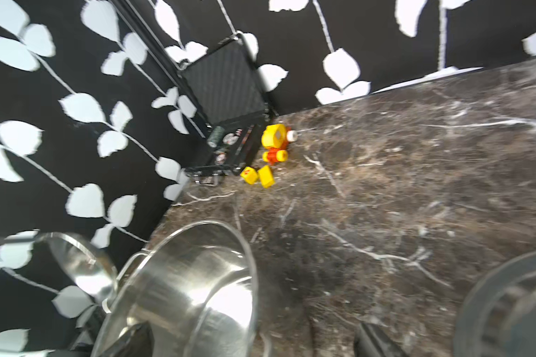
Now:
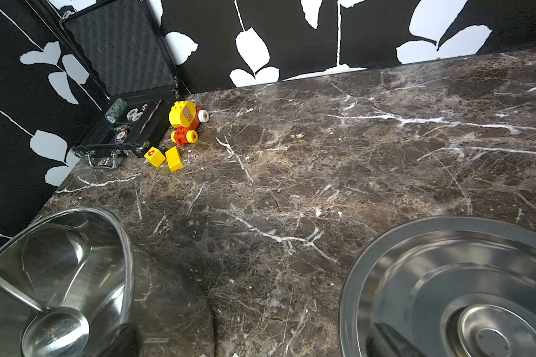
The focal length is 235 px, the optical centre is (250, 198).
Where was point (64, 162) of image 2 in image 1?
[177, 181]
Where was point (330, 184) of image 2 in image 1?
[437, 200]
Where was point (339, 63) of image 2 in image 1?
[443, 66]
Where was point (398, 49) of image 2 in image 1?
[526, 40]
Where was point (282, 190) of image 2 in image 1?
[378, 206]
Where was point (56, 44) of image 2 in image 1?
[174, 89]
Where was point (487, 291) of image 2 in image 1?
out of view
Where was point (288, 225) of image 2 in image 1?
[386, 242]
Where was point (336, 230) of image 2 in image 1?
[447, 251]
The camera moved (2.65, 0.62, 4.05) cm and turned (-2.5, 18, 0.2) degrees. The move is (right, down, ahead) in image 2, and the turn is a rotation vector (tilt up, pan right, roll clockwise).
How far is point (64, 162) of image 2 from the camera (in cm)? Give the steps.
In image 1: (177, 181)
Lens distortion: small
With the camera's turn undone = (177, 181) rotated by (2.5, -18, -0.2) degrees = (83, 167)
Shift in x = 83 − 64 = 19 px
Pixels from centre = 83 − 250 = -167 px
Depth = (focal length × move right − pixels from centre × move ahead) ÷ shift = (235 × 2.65 − (-167) × 4.05) ÷ 19 = (622.75 − (-676.35)) ÷ 19 = 1299.1 ÷ 19 = 68.4 cm
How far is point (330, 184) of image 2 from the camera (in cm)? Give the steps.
In image 1: (437, 200)
Lens distortion: small
With the camera's turn undone = (437, 200) rotated by (2.5, -18, -0.2) degrees = (338, 190)
Shift in x = 338 − 330 = 8 px, too small to triangulate
Depth ≈ 36.5 cm
